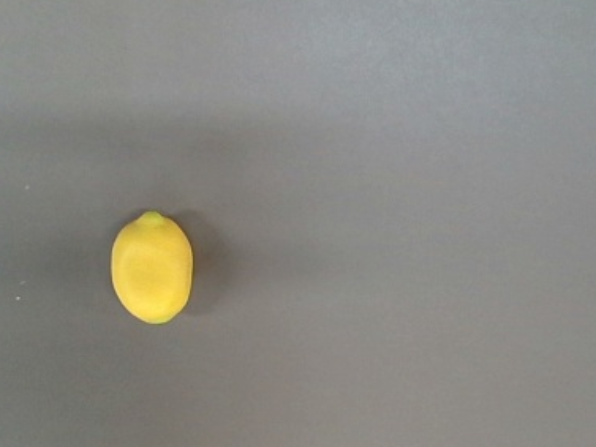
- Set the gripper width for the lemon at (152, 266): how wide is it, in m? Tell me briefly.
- A gripper closing on the lemon at (152, 266) needs an opening of about 0.06 m.
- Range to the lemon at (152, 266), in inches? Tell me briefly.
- The z-distance from the camera to the lemon at (152, 266) is 18 in.
